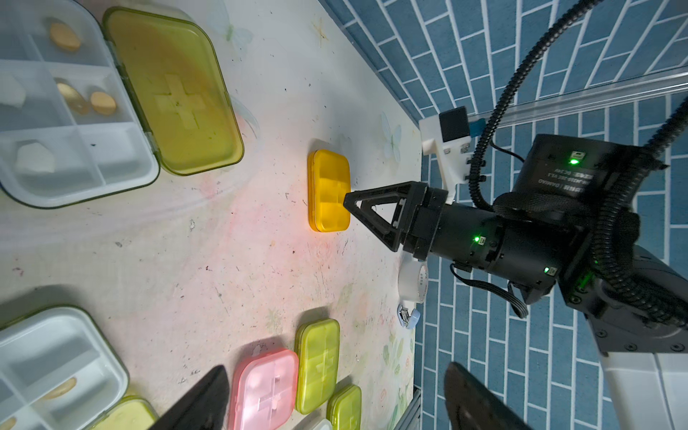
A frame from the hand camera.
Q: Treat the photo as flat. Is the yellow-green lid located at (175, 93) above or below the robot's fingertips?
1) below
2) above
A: 2
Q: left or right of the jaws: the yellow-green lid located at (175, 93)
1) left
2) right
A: 1
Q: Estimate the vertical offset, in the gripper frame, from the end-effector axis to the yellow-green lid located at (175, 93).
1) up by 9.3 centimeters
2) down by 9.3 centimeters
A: 1
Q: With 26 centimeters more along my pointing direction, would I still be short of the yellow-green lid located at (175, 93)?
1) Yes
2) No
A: 2
